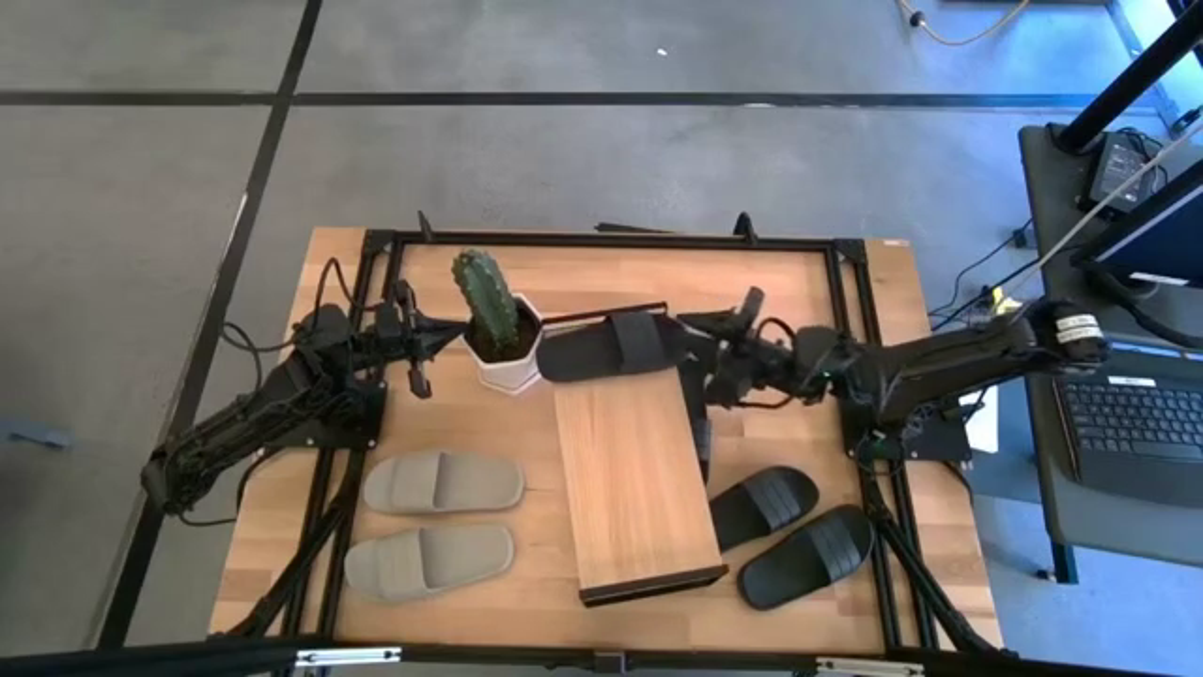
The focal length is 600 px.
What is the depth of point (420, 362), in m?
0.897
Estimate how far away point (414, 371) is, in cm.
86.4
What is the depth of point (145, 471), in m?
0.856
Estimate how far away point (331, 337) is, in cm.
80.3
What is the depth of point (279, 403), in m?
0.849
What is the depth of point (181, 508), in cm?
86.8
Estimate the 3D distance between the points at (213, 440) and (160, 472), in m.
0.110
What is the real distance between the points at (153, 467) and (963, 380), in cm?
115.3
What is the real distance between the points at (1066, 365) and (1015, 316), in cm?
8.0
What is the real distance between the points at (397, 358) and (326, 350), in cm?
10.5
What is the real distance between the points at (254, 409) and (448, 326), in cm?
29.2
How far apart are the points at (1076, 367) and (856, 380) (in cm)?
24.2
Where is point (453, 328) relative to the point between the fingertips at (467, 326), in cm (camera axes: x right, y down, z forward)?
-1.8, 0.3, -1.1
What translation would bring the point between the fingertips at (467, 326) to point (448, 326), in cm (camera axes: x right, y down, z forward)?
-2.6, 0.0, -1.2
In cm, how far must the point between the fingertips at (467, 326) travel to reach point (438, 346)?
5.4
